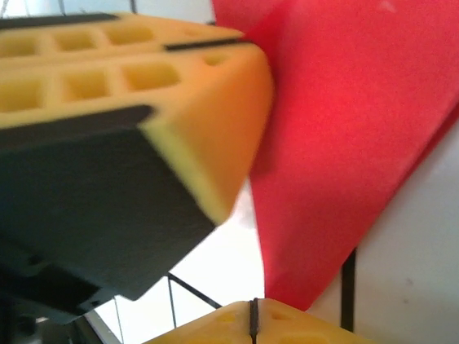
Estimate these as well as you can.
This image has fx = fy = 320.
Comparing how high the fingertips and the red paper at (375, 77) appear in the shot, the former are lower.
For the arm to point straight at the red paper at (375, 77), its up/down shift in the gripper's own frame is 0.07 m up.
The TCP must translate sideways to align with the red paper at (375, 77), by 0.02 m to the right.
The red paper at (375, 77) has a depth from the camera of 0.06 m.
